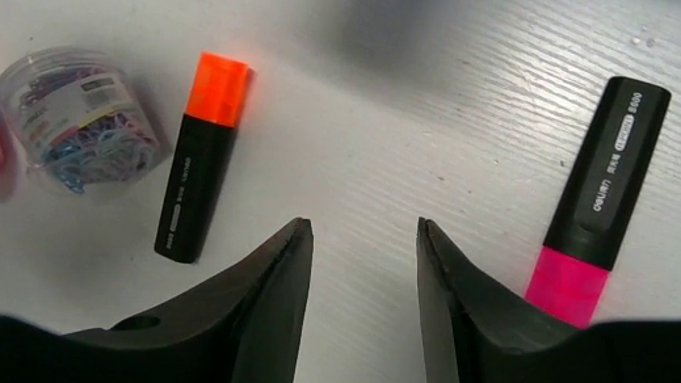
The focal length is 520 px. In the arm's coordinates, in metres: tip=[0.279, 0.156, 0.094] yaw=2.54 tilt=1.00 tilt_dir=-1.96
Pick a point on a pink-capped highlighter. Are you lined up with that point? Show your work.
Pink-capped highlighter: at (587, 231)
Where the gripper would land, going straight down: (428, 226)
Offset right in the picture ≈ 0.065 m
Offset up in the picture ≈ -0.001 m
Picture right, in the arm's axes = (cos(yaw), sin(yaw)) = (cos(2.54), sin(2.54)) = (-0.824, 0.566)
Picture up, in the arm's axes = (-sin(yaw), cos(yaw)) = (-0.566, -0.824)
Move = offset right × picture right + offset up × picture up = 0.065 × (-0.824, 0.566) + (-0.001) × (-0.566, -0.824) = (-0.053, 0.038) m
New position = tip + move = (0.279, 0.156) + (-0.053, 0.038) = (0.226, 0.194) m
Length of the move = √((-0.053)² + 0.038²) = 0.065 m
Lined up (within 0.02 m)? 0.065 ≥ 0.02, so no
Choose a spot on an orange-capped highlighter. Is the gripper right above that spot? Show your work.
Orange-capped highlighter: at (219, 87)
Where the gripper would land, going straight down: (428, 226)
Offset right in the picture ≈ -0.100 m
Offset up in the picture ≈ 0.066 m
Picture right, in the arm's axes = (cos(yaw), sin(yaw)) = (cos(2.54), sin(2.54)) = (-0.824, 0.566)
Picture up, in the arm's axes = (-sin(yaw), cos(yaw)) = (-0.566, -0.824)
Move = offset right × picture right + offset up × picture up = -0.100 × (-0.824, 0.566) + 0.066 × (-0.566, -0.824) = (0.045, -0.111) m
New position = tip + move = (0.279, 0.156) + (0.045, -0.111) = (0.324, 0.045) m
Length of the move = √(0.045² + (-0.111)²) = 0.120 m
Lined up (within 0.02 m)? 0.120 ≥ 0.02, so no
